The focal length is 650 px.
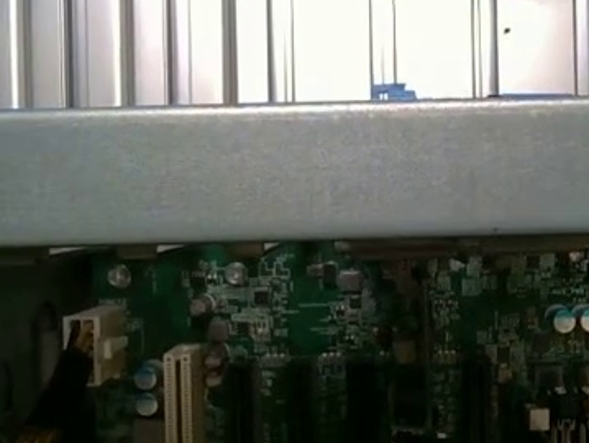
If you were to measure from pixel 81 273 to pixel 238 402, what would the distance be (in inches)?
2.92

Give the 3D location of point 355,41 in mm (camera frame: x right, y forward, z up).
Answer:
(24, 246, 69)

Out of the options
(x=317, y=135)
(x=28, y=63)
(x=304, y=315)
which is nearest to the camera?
(x=317, y=135)

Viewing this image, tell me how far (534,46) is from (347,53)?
72mm

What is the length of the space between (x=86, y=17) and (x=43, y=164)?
0.651 ft

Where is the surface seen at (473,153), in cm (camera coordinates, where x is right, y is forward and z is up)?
(2.1, 7.5, 0.8)

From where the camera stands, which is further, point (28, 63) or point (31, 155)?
point (28, 63)

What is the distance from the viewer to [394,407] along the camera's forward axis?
0.744ft

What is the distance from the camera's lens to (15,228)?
8.3 centimetres

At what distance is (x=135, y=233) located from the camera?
0.08m

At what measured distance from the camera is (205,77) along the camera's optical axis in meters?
0.25

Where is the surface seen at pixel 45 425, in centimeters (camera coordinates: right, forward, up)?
(-6.4, 17.7, -5.3)

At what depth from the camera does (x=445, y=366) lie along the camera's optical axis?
225 millimetres

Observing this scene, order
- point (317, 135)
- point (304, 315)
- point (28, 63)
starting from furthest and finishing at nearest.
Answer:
1. point (28, 63)
2. point (304, 315)
3. point (317, 135)

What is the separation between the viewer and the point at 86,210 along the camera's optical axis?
81 mm

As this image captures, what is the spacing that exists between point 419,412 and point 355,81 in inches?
4.91

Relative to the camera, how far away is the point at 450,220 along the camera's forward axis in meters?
0.08

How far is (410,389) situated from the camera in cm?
22.6

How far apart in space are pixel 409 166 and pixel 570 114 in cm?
2.0

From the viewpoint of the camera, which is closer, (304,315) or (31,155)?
(31,155)

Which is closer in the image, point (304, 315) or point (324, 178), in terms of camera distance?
point (324, 178)

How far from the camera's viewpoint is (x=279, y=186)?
7.8cm

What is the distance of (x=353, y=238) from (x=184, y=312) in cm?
16.8
